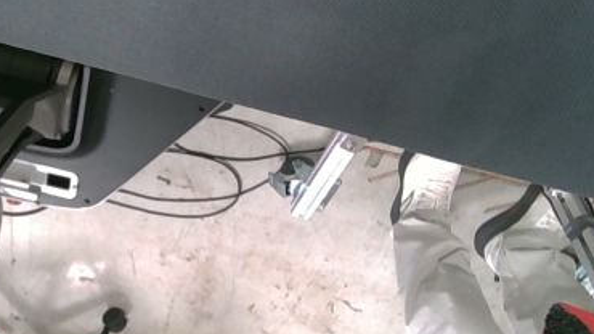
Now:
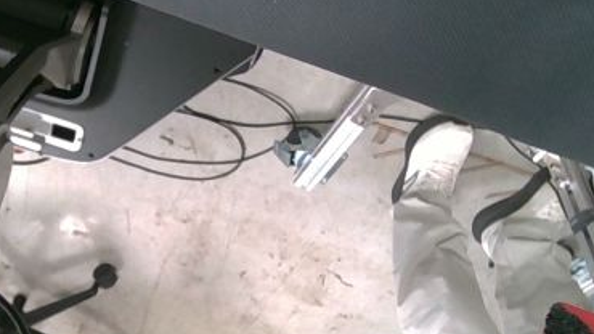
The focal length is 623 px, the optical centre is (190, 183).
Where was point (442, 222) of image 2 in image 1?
[441, 239]
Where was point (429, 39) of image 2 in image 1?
[334, 72]
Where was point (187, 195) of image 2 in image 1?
[188, 233]
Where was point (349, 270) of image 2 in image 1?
[356, 295]
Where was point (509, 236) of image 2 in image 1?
[511, 248]
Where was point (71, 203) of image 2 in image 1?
[75, 250]
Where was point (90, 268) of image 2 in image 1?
[99, 314]
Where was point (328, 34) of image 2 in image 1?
[243, 75]
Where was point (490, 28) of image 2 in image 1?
[386, 58]
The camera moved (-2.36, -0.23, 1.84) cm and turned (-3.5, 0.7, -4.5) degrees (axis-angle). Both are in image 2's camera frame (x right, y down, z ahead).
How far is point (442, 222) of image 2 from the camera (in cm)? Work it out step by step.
In image 1: (441, 239)
Lens distortion: small
Corrected for the turn = (441, 239) rotated by (3.5, -0.7, 4.5) degrees = (427, 220)
Disparity in x = 427 - 442 = -15 px
Pixels from centre = 427 - 190 = 237 px
Depth = (focal length × move right - pixels from centre × move ahead) / disparity = (623 × (-2.36) - 237 × 1.84) / (-15) = (-1470.28 - 436.08) / (-15) = -1906.36 / (-15) = 127.1 cm
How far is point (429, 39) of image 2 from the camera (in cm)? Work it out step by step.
In image 1: (334, 72)
Lens distortion: small
Corrected for the turn = (334, 72) rotated by (3.5, -0.7, 4.5) degrees = (338, 44)
Disparity in x = 338 - 429 = -91 px
Pixels from centre = 338 - 190 = 148 px
Depth = (focal length × move right - pixels from centre × move ahead) / disparity = (623 × (-2.36) - 148 × 1.84) / (-91) = (-1470.28 - 272.32) / (-91) = -1742.6 / (-91) = 19.1 cm
